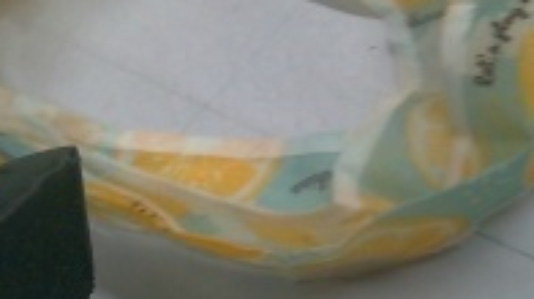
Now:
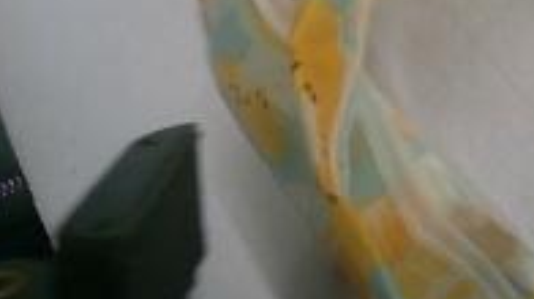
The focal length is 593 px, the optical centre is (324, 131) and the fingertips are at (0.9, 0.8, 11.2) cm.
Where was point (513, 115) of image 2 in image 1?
[93, 68]
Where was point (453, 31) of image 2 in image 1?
[50, 40]
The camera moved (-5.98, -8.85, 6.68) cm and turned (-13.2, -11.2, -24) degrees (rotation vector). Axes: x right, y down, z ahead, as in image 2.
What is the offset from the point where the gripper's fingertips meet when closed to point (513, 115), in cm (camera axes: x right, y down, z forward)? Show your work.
Same point in image 1: (93, 68)
Lens distortion: small
Corrected for the turn = (93, 68) rotated by (13.2, 11.2, 24) degrees = (279, -134)
Shift in y = -134 - 115 = -249 px
Pixels from centre = -134 - 131 = -265 px
Depth = (focal length × move down - pixels from centre × move ahead) / shift = (593 × (-8.85) - (-265) × 6.68) / (-249) = (-5248.05 - (-1770.2)) / (-249) = -3477.85 / (-249) = 14.0 cm
Right of the camera = (x - centre x) × depth / focal length = (513 - 324) × 14.0 / 593 = 4.5 cm
Down from the camera = (y - centre y) × depth / focal length = (115 - 131) × 14.0 / 593 = -0.4 cm
Offset = (right, down, depth) - fingertips = (4.5, -0.4, 14.0) - (0.9, 0.8, 11.2) = (3.6, -1.2, 2.8) cm
If I closed now, would that point be between the fingertips? no
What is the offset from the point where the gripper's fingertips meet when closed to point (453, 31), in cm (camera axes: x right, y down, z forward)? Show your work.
Same point in image 1: (50, 40)
Lens distortion: small
Corrected for the turn = (50, 40) rotated by (13.2, 11.2, 24) degrees = (250, -179)
Shift in y = -179 - 31 = -210 px
Pixels from centre = -179 - 131 = -310 px
Depth = (focal length × move down - pixels from centre × move ahead) / shift = (593 × (-8.85) - (-310) × 6.68) / (-210) = (-5248.05 - (-2070.8)) / (-210) = -3177.25 / (-210) = 15.1 cm
Right of the camera = (x - centre x) × depth / focal length = (453 - 324) × 15.1 / 593 = 3.3 cm
Down from the camera = (y - centre y) × depth / focal length = (31 - 131) × 15.1 / 593 = -2.5 cm
Offset = (right, down, depth) - fingertips = (3.3, -2.5, 15.1) - (0.9, 0.8, 11.2) = (2.4, -3.3, 3.9) cm
If I closed now, would that point be between the fingertips? no
